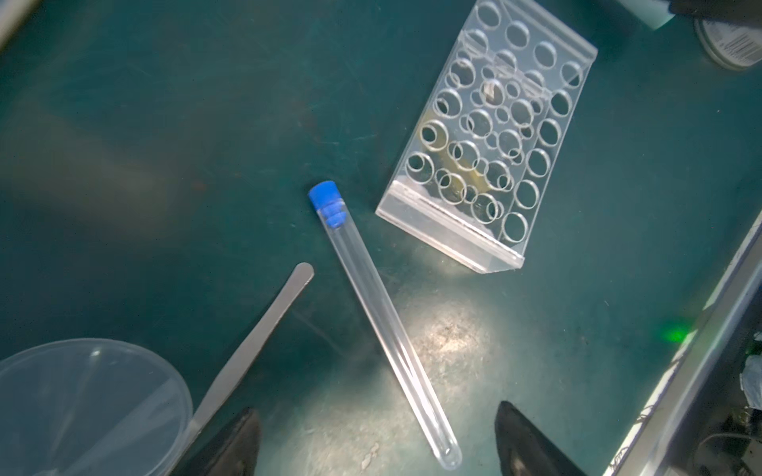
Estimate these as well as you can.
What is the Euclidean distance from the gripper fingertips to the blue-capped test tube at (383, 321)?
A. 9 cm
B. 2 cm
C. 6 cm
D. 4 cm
C.
